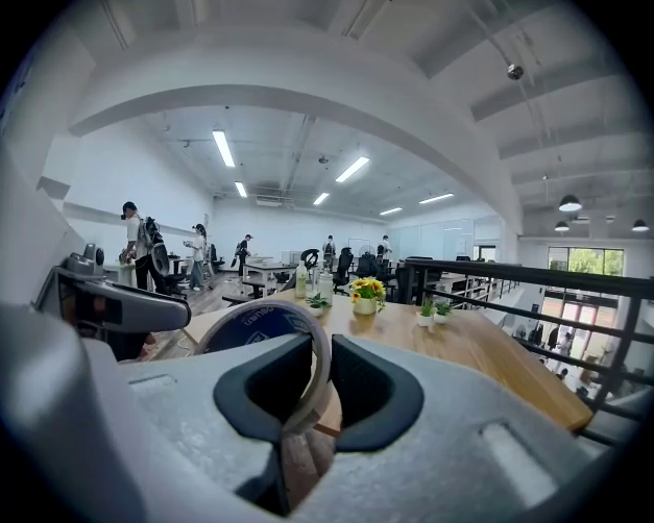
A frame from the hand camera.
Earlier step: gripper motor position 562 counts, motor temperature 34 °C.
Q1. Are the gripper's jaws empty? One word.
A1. No

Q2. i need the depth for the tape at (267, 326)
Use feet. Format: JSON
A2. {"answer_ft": 0.4}

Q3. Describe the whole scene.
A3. A gripper holds a roll of tape near a wooden table with potted plants, yellow flowers and bottles on it. Behind it is a bright white room with desks, black office chairs and several people standing. A black railing on the right overlooks a lower area with large windows.

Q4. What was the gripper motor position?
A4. 562 counts

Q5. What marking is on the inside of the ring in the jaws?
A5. White lettering on dark blue

